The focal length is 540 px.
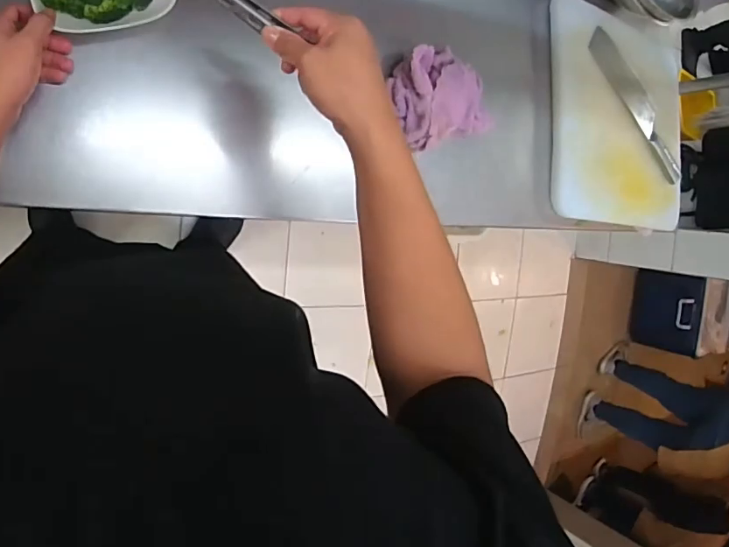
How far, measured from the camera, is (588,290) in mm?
2358

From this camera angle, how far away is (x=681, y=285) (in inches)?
95.39

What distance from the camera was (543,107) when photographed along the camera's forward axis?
0.762 m

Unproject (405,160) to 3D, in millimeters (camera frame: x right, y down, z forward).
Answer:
(33, -85, 409)

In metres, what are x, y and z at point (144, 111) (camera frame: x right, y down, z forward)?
(-0.229, -0.170, 0.513)

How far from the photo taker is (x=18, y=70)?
357 millimetres

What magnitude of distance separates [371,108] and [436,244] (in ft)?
0.384

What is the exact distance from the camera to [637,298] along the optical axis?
2714mm

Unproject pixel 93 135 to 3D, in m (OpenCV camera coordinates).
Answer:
(-0.270, -0.138, 0.479)

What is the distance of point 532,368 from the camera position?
219.4 cm

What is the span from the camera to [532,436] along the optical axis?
2278mm

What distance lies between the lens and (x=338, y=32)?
1.266 ft

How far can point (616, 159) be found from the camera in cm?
83.3

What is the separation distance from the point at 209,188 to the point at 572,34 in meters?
0.615
